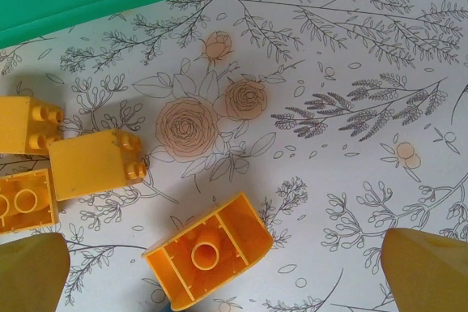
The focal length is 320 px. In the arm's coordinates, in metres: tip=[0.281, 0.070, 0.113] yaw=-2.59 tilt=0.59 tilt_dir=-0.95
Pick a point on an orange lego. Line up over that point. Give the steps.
Orange lego: pixel (220, 238)
Spot straight below the gripper: (231, 216)
Offset right in the image ≈ -0.005 m
Offset up in the image ≈ -0.011 m
Image right, in the arm's axes = (cos(yaw), sin(yaw)) = (cos(-2.59), sin(-2.59)) = (-0.852, -0.524)
Image up, in the arm's axes = (-sin(yaw), cos(yaw)) = (0.524, -0.852)
Move = offset right * image right + offset up * image up = -0.005 * (-0.852, -0.524) + (-0.011) * (0.524, -0.852) = (-0.002, 0.012) m
Target = tip + move = (0.281, 0.070) + (-0.002, 0.012) = (0.279, 0.082) m
Distance to move = sqrt((-0.002)^2 + 0.012^2) = 0.012 m
Lined up already (within 0.02 m)? 0.012 < 0.02, so yes
